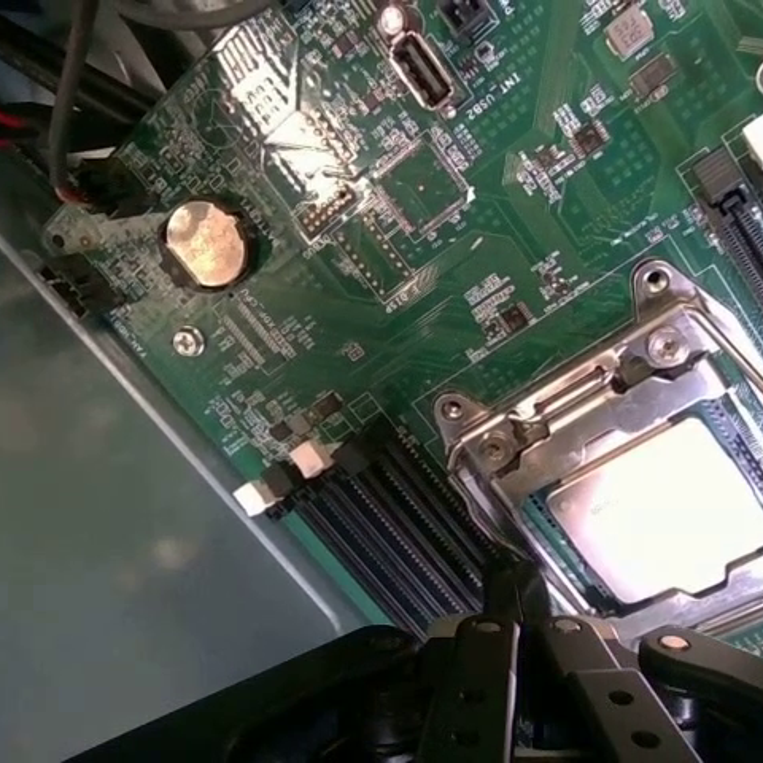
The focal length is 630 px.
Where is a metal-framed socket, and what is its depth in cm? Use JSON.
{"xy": [657, 374], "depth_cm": 13.8}
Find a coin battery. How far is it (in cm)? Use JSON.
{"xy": [209, 242], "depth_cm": 14.6}
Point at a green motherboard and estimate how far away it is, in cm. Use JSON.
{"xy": [514, 209], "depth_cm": 13.6}
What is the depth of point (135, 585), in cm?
18.5
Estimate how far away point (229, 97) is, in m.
0.14
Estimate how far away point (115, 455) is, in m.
0.17
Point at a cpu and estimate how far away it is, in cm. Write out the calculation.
Position in the image: (665, 509)
Endpoints: (595, 569), (734, 462)
Apparent span = sqrt((734 - 595)**2 + (569 - 462)**2) = 175 px
True span ~ 4.3 cm
Distance = focal length * true span / apparent span = 630 * 4.3 / 175 = 15.5 cm
